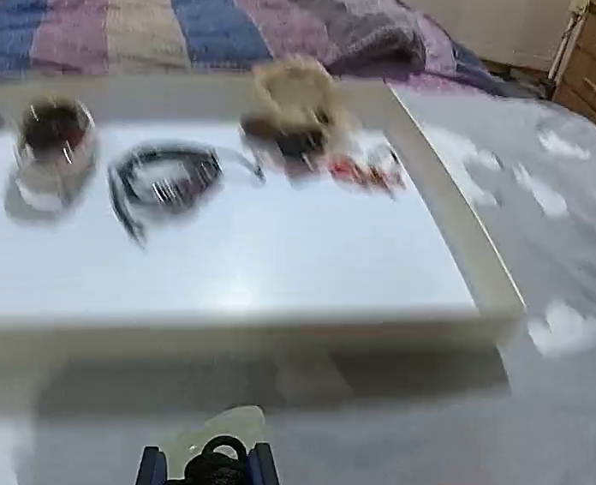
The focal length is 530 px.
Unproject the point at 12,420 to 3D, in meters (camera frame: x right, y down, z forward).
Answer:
(-0.127, 0.078, 0.203)

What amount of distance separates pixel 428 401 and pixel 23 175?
27.1cm

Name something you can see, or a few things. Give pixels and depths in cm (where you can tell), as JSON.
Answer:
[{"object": "dark coiled cord", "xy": [160, 183]}, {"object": "white tray", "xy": [454, 199], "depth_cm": 34.6}, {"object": "light bracelet ring", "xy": [53, 152]}, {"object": "tan beaded bracelet", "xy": [291, 100]}]

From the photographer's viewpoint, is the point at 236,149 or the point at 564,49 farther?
the point at 564,49

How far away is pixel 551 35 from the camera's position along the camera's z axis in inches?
106.41

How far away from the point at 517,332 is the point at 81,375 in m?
0.251

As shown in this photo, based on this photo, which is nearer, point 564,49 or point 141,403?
point 141,403

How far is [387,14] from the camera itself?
3.840ft

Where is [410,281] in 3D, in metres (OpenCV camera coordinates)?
(0.068, 0.022, 0.316)

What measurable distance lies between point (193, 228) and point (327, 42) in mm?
931

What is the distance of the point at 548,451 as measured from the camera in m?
0.248

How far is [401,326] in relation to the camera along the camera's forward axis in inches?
10.13

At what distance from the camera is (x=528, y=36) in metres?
2.688

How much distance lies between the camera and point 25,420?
0.204 metres

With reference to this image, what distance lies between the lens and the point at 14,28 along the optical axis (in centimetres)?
105.7

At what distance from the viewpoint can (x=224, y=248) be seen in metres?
0.305

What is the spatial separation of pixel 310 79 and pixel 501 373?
0.254 meters

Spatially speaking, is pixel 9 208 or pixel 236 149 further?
pixel 236 149
